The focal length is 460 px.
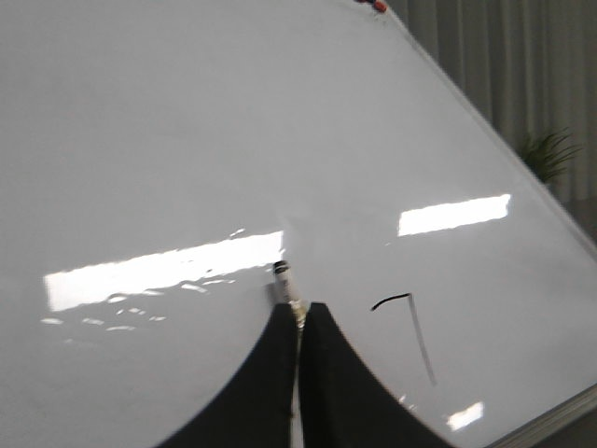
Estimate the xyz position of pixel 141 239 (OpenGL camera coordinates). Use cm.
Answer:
(-13.2, -2.8, -38.6)

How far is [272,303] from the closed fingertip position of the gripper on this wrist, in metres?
0.285

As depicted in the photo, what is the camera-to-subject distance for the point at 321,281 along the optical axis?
42.7 centimetres

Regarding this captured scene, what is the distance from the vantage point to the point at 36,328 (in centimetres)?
31.9

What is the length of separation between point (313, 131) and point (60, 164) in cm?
27.2

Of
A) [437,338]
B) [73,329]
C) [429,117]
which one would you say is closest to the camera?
[73,329]

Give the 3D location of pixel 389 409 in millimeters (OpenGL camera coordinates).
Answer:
(14, -32, -72)

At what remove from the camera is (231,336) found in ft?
1.198

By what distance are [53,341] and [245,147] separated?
0.255 meters

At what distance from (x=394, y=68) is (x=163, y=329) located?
52.2cm

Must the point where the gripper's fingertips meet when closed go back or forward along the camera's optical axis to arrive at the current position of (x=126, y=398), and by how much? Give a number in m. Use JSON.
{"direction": "forward", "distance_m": 0.196}

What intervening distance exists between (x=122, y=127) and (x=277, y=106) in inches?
7.07

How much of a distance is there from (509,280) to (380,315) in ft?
0.644

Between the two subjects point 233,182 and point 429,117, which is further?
point 429,117

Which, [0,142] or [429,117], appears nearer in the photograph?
[0,142]

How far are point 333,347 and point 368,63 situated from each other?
63.8 centimetres

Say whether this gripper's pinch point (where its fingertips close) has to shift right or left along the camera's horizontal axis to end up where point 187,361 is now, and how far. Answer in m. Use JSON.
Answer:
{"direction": "left", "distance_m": 0.082}

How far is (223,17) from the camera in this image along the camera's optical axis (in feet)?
1.936

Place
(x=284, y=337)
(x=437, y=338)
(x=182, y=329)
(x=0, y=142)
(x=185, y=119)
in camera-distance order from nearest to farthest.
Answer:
(x=284, y=337) → (x=182, y=329) → (x=0, y=142) → (x=437, y=338) → (x=185, y=119)

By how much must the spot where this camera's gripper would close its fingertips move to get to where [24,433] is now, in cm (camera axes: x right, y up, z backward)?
(-16.6, -10.5, -16.4)

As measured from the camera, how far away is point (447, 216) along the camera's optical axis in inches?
21.88

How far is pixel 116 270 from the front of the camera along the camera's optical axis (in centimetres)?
36.3

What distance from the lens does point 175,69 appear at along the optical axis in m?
0.502

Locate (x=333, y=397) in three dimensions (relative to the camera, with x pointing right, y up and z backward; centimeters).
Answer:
(0.6, -3.1, -7.4)

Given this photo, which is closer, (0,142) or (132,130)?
(0,142)

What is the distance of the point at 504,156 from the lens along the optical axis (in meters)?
0.693

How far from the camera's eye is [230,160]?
47.0cm
